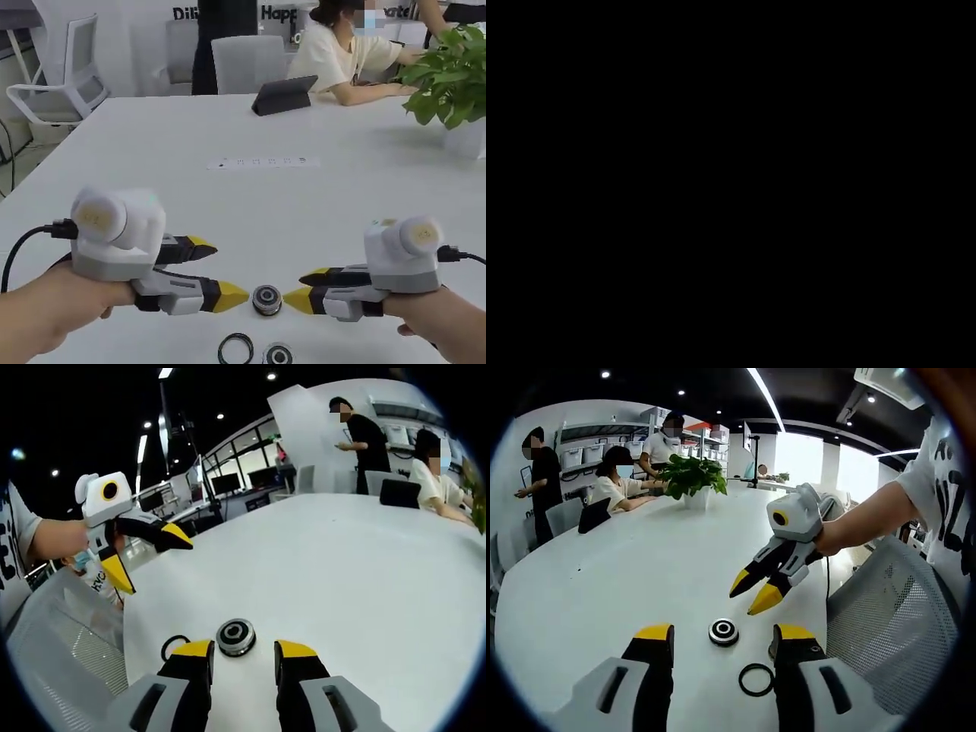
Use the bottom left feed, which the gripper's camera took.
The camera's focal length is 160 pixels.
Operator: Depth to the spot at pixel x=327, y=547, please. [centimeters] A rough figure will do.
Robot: The range from the camera to the spot at pixel x=327, y=547 is 31 centimeters.
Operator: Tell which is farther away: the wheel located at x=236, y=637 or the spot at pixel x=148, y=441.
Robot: From the camera's viewpoint, the farther of the wheel located at x=236, y=637 and the spot at pixel x=148, y=441 is the spot at pixel x=148, y=441.
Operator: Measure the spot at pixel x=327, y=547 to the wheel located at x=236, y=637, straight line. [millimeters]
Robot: As the crow flies, the spot at pixel x=327, y=547 to the wheel located at x=236, y=637 is 262 millimeters.
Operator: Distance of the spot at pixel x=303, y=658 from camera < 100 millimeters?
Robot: yes
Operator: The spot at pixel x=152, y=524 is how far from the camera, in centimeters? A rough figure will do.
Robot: The distance from the camera to the spot at pixel x=152, y=524 is 18 centimeters.
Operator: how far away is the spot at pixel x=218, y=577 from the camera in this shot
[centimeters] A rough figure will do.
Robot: The depth of the spot at pixel x=218, y=577 is 31 centimeters.
